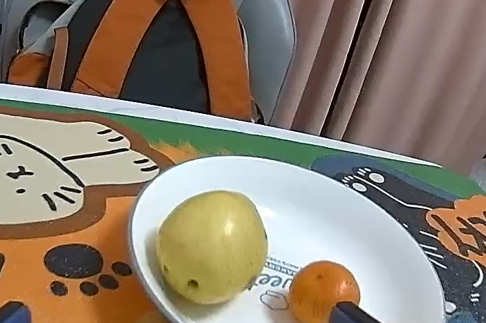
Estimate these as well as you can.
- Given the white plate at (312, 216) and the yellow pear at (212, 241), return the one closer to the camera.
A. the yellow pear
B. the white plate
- A
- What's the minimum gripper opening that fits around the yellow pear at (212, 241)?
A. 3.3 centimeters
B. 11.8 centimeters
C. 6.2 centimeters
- C
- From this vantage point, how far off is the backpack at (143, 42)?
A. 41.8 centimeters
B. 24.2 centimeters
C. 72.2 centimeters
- C
